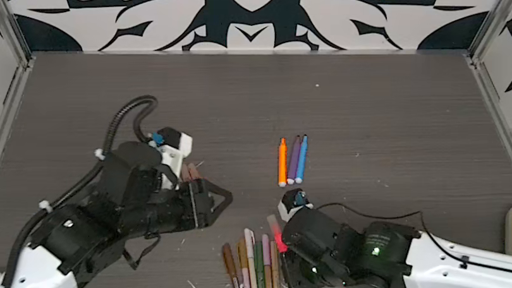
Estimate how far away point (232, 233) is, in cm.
92.1
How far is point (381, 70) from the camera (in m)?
1.248
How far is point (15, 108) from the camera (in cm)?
117.6
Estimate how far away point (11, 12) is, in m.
1.164
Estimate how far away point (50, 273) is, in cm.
49.2
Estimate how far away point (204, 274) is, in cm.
87.8
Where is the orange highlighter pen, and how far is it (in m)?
(282, 144), 1.046 m
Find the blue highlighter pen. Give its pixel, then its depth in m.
(303, 152), 1.029 m
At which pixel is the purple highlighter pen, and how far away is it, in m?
(293, 161), 1.016 m
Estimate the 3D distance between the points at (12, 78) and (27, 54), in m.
0.073
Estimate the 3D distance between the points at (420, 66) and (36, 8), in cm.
98.7
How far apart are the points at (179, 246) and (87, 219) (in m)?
0.387
